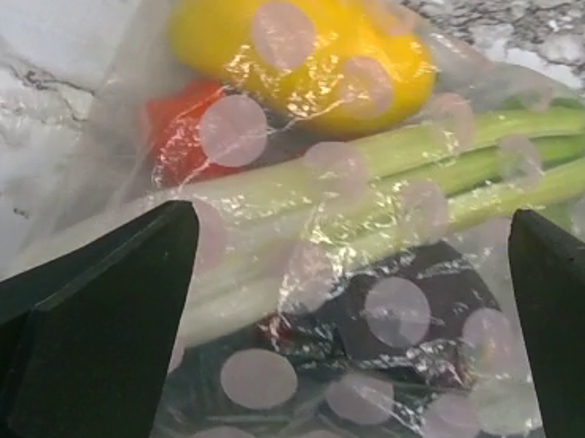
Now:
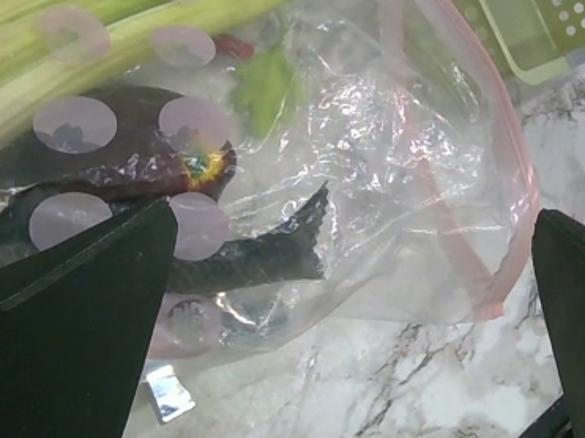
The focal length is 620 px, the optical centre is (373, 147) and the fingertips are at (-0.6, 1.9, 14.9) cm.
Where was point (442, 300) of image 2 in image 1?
out of view
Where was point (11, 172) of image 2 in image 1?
[335, 339]
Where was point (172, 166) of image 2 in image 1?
[459, 373]
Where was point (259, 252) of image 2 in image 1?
out of view
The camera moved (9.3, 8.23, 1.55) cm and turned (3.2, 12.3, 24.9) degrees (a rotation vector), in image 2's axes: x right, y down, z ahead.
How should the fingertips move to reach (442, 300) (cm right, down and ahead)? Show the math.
In image 1: out of view, so can't triangulate
Depth ≈ 28.9 cm
Right of the camera = (x − centre x) × depth ÷ focal length = (442 − 373) × 28.9 ÷ 620 = 3.2 cm
Down from the camera = (y − centre y) × depth ÷ focal length = (300 − 147) × 28.9 ÷ 620 = 7.1 cm
Offset = (right, down, depth) − fingertips = (3.2, 7.1, 28.9) − (-0.6, 1.9, 14.9) = (3.8, 5.2, 14.0) cm
Would closing now pinch that exact spot? no
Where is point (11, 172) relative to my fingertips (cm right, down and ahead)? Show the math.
In image 1: (335, 339)
Lens distortion: small
Without the rotation = (335, 339) rotated by (-3.2, -12.3, -24.9) degrees = (297, 409)
Parallax in x = 297 − 11 = 286 px
Pixels from centre = 297 − 373 = -76 px
Depth = (focal length × move right − pixels from centre × move ahead) ÷ parallax = (620 × 9.3 − (-76) × 1.55) ÷ 286 = (5766 − (-117.8)) ÷ 286 = 5883.8 ÷ 286 = 20.6 cm
Right of the camera ≈ -12.2 cm
Down from the camera ≈ 0.8 cm
Offset = (right, down, depth) − fingertips = (-12.2, 0.8, 20.6) − (-0.6, 1.9, 14.9) = (-11.6, -1.1, 5.7) cm
Would closing now pinch that exact spot? no
